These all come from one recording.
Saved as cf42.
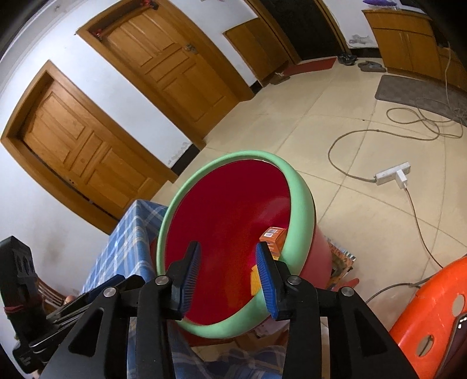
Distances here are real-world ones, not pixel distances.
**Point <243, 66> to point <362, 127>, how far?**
1652 millimetres.

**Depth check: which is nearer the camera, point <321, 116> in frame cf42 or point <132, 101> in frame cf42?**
Point <321, 116> in frame cf42.

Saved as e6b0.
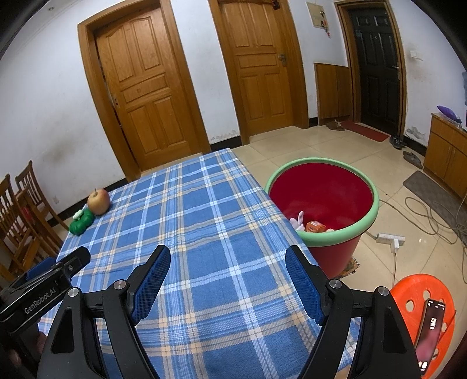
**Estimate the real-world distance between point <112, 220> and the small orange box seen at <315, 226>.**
546 millimetres.

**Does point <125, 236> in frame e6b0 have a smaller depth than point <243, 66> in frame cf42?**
Yes.

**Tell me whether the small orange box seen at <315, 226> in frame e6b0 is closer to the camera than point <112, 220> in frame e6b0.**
No.

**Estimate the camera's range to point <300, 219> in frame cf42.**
131 millimetres.

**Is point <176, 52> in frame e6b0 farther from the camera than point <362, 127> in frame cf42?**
Yes.

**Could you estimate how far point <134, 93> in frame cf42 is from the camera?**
1291 millimetres.

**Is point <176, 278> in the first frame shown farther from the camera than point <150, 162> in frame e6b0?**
No.

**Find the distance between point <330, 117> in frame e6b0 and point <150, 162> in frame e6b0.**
2496 millimetres.

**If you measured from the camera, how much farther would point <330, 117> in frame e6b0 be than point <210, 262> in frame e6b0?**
1851 millimetres.

